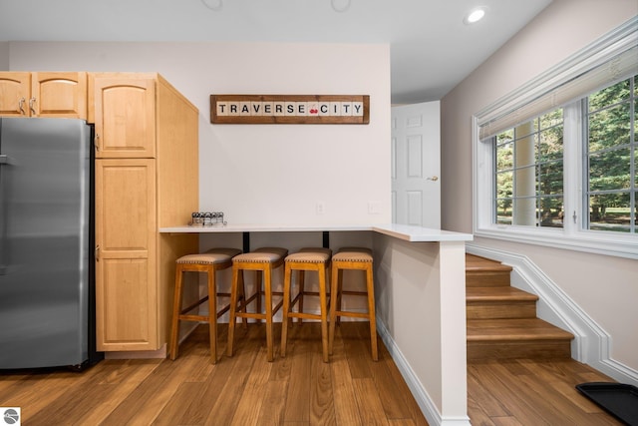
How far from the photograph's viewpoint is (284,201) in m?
2.63

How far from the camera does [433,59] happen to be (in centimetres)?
287

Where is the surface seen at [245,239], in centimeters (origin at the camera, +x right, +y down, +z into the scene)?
(-70, 26, 263)

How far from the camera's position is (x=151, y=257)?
6.25ft

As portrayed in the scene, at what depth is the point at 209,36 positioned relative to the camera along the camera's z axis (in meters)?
2.50

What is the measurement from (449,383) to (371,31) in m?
2.64

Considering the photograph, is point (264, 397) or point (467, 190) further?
point (467, 190)

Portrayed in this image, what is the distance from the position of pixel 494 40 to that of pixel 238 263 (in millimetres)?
3018

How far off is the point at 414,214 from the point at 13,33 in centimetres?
425

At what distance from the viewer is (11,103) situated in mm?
1879

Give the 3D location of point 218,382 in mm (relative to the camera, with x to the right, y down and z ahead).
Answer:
(-609, 1029, 1677)

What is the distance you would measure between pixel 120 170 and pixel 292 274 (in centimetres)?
160

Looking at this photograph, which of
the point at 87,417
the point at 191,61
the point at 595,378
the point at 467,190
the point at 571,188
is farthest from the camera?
the point at 467,190

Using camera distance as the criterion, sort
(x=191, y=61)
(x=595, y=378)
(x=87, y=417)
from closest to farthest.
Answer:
(x=87, y=417) → (x=595, y=378) → (x=191, y=61)

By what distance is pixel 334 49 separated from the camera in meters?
2.61

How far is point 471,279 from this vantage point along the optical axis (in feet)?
8.18

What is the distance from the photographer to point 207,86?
260cm

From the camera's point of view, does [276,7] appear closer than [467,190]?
Yes

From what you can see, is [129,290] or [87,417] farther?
[129,290]

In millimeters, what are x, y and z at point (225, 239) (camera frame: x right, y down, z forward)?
(-897, 259, 2656)

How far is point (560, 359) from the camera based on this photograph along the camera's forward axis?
1.92 m

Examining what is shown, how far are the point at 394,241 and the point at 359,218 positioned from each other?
0.76 metres

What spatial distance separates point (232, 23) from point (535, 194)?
307 cm
